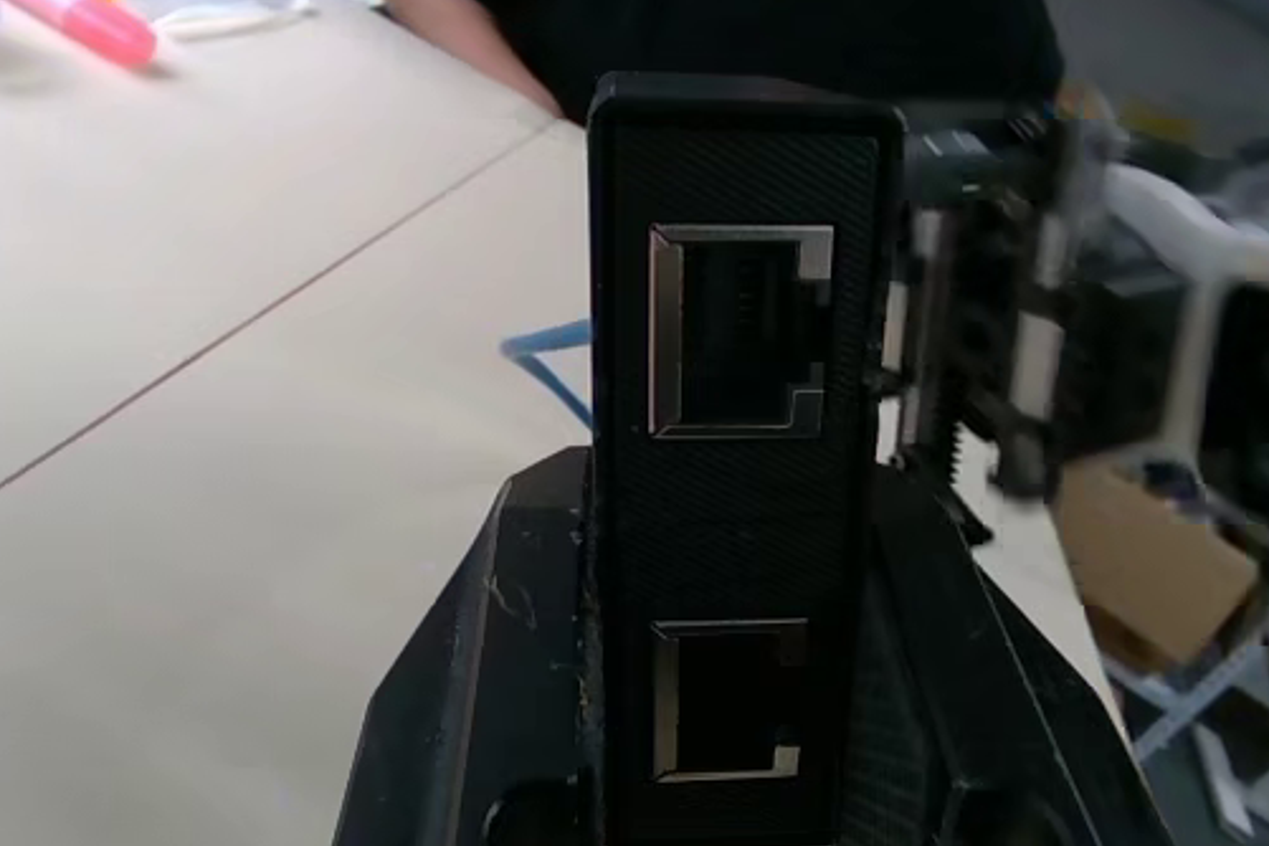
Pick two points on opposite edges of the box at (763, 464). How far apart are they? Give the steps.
Physical size ≈ 2.0 cm
Edge pixels: (593, 464), (872, 464)
Size in the image = 872 − 593 = 279 px
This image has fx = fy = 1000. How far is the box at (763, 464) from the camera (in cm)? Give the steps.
Distance = focal length × physical size ÷ size in the image = 1000 × 2.0 ÷ 279 = 7.2 cm
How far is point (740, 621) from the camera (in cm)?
7.4
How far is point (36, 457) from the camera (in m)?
0.241
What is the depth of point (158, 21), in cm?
47.4
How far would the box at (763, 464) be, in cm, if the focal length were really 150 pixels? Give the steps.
Distance = focal length × physical size ÷ size in the image = 150 × 2.0 ÷ 279 = 1.1 cm
